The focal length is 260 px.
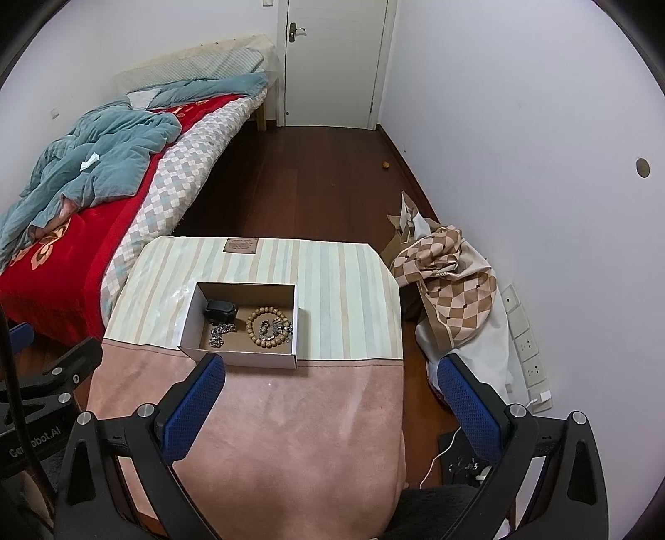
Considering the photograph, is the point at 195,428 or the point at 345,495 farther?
the point at 345,495

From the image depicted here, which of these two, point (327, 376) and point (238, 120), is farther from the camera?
point (238, 120)

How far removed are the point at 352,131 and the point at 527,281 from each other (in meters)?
2.047

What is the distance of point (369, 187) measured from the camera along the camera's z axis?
1.520 metres

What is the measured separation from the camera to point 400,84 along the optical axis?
146.4cm

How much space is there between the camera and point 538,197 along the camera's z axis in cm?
56.5

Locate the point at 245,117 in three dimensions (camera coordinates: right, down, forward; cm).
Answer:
(-49.3, -95.2, 120.3)

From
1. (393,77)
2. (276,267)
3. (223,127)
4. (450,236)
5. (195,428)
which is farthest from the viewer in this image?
(393,77)

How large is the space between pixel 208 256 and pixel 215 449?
1.283 feet

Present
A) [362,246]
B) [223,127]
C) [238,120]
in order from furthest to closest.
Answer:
1. [238,120]
2. [223,127]
3. [362,246]

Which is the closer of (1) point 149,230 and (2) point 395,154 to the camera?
(1) point 149,230

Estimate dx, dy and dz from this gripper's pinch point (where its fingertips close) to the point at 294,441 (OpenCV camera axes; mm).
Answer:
(-55, 203, 200)

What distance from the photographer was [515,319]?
69.6 cm

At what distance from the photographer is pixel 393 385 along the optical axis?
39.6 centimetres

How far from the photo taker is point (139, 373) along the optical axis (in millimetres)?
350

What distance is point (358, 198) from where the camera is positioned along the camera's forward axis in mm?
1443

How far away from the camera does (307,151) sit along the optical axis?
5.782 feet

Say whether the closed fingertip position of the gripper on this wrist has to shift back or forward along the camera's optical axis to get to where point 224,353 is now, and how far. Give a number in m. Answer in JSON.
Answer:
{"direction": "forward", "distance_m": 0.207}

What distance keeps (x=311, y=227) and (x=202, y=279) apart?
2.756 feet

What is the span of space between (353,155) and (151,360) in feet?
6.091

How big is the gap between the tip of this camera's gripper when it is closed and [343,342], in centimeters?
31.4

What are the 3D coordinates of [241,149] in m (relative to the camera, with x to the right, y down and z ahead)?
(-0.699, -1.041, 1.737)

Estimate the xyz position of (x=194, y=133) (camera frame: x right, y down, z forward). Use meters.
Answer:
(-0.591, -0.643, 0.859)

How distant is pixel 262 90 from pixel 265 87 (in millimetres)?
62

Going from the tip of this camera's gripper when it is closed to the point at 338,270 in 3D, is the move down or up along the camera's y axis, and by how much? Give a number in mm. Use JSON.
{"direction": "up", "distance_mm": 61}

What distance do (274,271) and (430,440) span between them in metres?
0.746

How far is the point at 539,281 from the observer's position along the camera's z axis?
1.954 feet
